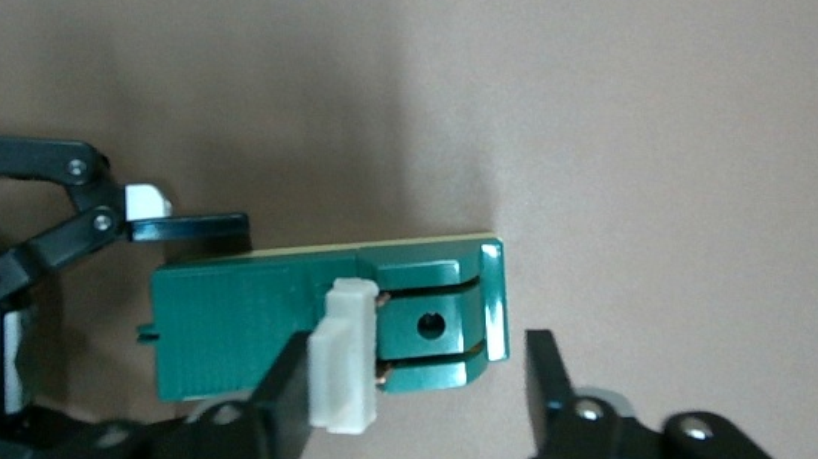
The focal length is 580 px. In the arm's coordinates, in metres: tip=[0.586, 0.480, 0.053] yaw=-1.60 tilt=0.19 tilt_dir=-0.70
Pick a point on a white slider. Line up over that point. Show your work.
White slider: pixel (346, 373)
Where the gripper would land: (418, 350)
Error right in the image ≈ -0.020 m
Error up in the image ≈ 0.005 m (as if seen from straight overhead; perspective puts the point's pixel below the landing spot)
Image right, in the arm's axes = (cos(yaw), sin(yaw)) = (cos(-1.60), sin(-1.60)) = (-0.029, -1.000)
Image up, in the arm's axes = (-sin(yaw), cos(yaw)) = (1.000, -0.029)
Move = error right × image right + error up × image up = -0.020 × (-0.029, -1.000) + 0.005 × (1.000, -0.029) = (0.006, 0.020) m
Target = tip + move = (0.586, 0.480) + (0.006, 0.020) = (0.592, 0.500) m
Length of the move = √(0.006² + 0.020²) = 0.021 m
Lined up before the move (within 0.02 m)? 0.021 ≥ 0.02, so no
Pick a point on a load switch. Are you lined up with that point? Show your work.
Load switch: pixel (276, 321)
Where the gripper would land: (418, 350)
Error right in the image ≈ -0.046 m
Error up in the image ≈ 0.008 m
Image right, in the arm's axes = (cos(yaw), sin(yaw)) = (cos(-1.60), sin(-1.60)) = (-0.029, -1.000)
Image up, in the arm's axes = (-sin(yaw), cos(yaw)) = (1.000, -0.029)
Move = error right × image right + error up × image up = -0.046 × (-0.029, -1.000) + 0.008 × (1.000, -0.029) = (0.009, 0.046) m
Target = tip + move = (0.586, 0.480) + (0.009, 0.046) = (0.595, 0.526) m
Length of the move = √(0.009² + 0.046²) = 0.047 m
Lined up (within 0.02 m)? 0.047 ≥ 0.02, so no
